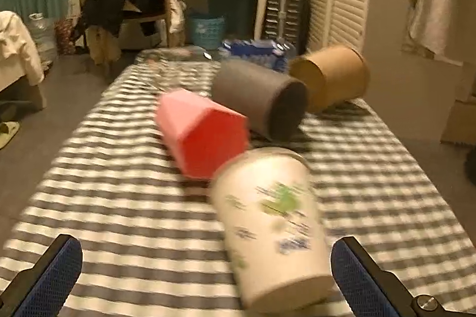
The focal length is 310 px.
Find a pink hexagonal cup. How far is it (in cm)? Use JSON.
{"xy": [199, 132], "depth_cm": 23.9}
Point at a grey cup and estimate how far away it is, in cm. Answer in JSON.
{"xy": [261, 98], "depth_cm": 28.9}
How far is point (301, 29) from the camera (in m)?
2.20
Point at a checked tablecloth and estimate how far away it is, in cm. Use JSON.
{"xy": [142, 288], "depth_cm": 17.6}
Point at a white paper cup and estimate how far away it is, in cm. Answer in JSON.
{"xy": [273, 229], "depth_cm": 14.3}
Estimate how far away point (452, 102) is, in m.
1.16
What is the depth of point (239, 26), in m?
2.47
